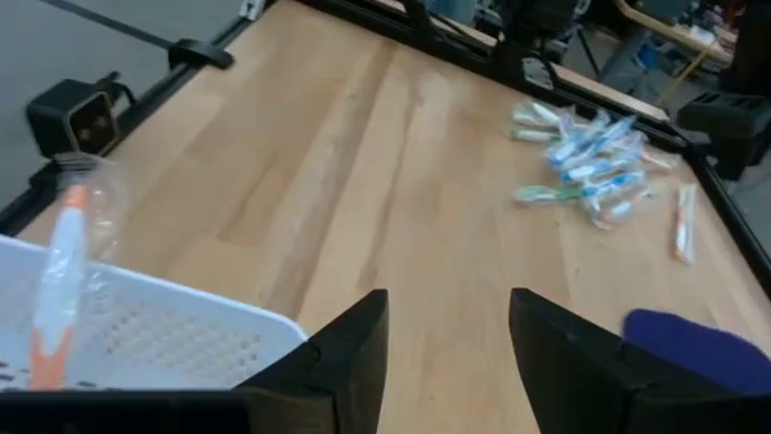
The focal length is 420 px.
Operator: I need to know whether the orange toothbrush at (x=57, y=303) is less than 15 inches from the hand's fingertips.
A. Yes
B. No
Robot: A.
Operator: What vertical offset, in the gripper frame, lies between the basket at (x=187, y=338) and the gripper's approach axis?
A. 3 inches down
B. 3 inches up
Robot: A.
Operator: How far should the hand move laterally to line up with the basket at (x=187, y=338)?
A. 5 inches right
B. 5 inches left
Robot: B.
